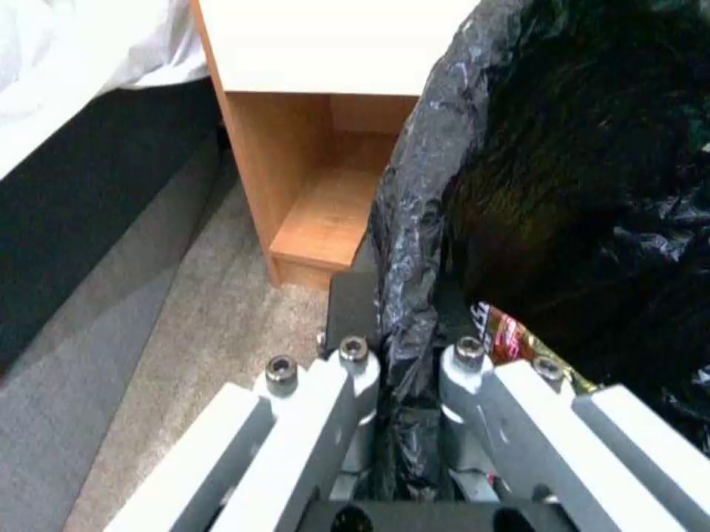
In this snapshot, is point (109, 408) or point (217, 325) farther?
point (217, 325)

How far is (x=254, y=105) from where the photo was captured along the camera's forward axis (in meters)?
0.514

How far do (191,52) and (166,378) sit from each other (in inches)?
14.24

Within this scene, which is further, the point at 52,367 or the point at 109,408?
the point at 109,408

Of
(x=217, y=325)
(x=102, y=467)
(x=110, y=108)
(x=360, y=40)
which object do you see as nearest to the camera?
(x=360, y=40)

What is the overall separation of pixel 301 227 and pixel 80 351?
33.2 centimetres

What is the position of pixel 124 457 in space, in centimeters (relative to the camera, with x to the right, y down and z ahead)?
(-31.2, 19.8, 49.0)

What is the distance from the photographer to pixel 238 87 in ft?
1.467

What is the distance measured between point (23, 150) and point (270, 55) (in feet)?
0.776

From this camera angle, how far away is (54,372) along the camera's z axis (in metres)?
0.423

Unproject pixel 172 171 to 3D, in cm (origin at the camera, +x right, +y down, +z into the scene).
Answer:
(-27.2, -10.6, 54.3)

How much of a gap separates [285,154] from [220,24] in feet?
0.719

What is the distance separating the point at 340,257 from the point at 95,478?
0.403 meters

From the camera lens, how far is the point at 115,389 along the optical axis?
0.524m

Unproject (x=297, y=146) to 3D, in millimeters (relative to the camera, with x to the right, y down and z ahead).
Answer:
(-99, -158, 643)

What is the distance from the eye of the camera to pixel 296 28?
1.241 ft

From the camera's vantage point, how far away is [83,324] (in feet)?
1.524

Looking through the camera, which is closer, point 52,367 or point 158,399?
point 52,367

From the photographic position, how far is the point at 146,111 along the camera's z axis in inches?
18.56

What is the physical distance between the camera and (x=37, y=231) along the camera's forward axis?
36.7 centimetres

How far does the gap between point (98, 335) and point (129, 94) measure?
0.246m

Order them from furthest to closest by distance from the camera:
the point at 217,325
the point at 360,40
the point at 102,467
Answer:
the point at 217,325 > the point at 102,467 > the point at 360,40

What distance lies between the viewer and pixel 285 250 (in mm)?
593
